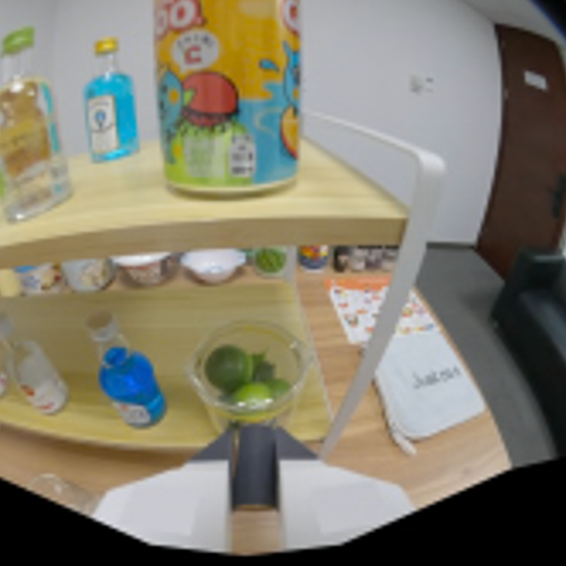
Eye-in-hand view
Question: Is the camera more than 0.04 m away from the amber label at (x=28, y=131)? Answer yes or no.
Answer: yes

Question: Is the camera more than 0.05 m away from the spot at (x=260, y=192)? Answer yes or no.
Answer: yes

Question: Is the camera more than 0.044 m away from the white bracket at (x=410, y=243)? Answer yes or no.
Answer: yes

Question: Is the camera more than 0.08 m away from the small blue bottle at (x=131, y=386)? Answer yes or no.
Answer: yes

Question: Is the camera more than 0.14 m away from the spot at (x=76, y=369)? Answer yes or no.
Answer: yes

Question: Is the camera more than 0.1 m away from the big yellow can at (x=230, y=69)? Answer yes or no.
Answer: no

